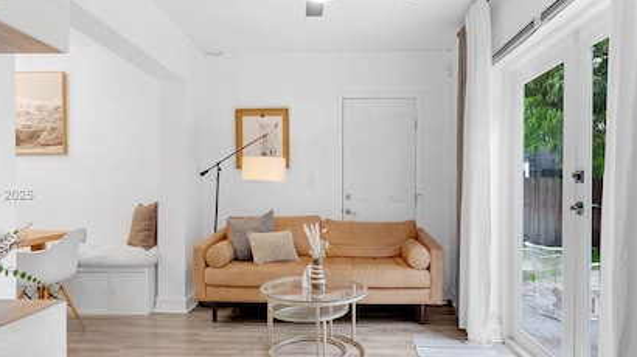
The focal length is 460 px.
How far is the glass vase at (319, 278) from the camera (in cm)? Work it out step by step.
Opposite edges: (318, 257), (318, 294)
Actual size: about 25.2 cm
Apparent size = 294 - 257 = 37 px
Depth = focal length * actual size / apparent size = 460 * 25.2 / 37 = 313.3 cm
